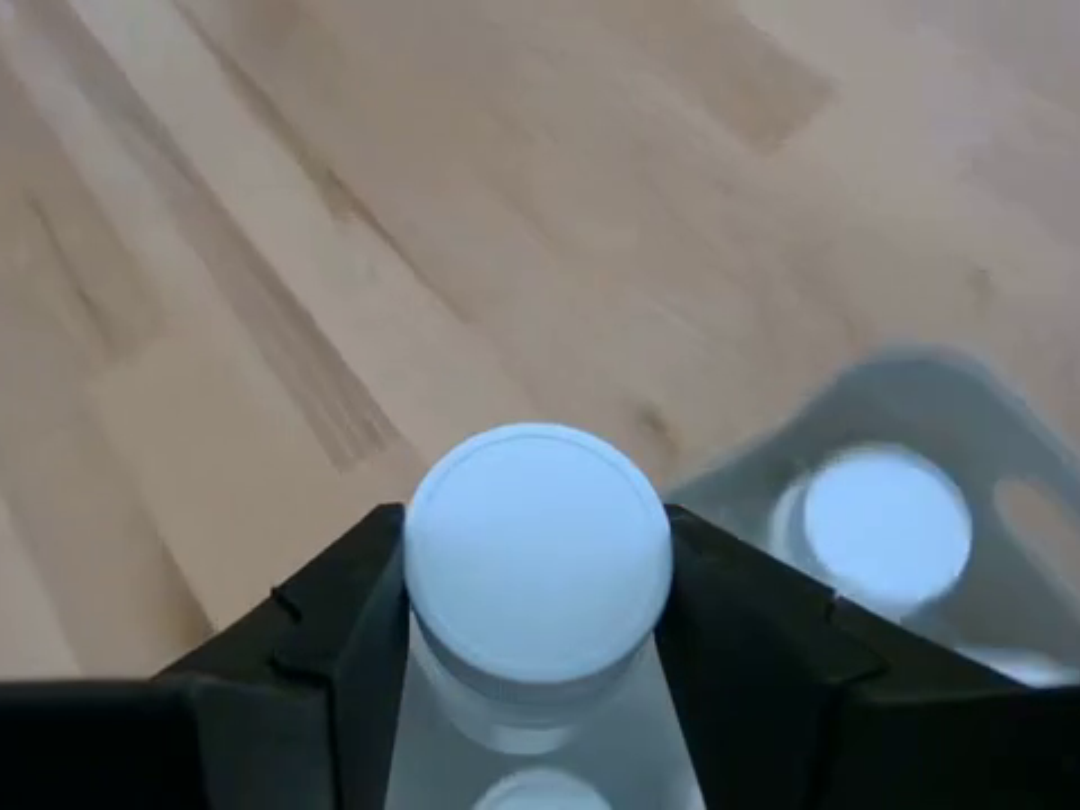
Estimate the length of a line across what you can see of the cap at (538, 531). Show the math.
Real size ≈ 3.3 cm
Edges: (538, 424), (538, 682)
Size in pixels = 682 − 424 = 258 px
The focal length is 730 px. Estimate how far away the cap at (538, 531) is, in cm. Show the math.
Distance from the camera = focal length × real size ÷ size in pixels = 730 × 3.3 ÷ 258 = 9.3 cm
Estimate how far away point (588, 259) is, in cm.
28.6
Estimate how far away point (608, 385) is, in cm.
26.4
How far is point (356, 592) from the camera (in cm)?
7.4
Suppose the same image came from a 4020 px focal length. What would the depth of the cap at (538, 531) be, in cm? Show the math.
Distance from the camera = focal length × real size ÷ size in pixels = 4020 × 3.3 ÷ 258 = 51.4 cm
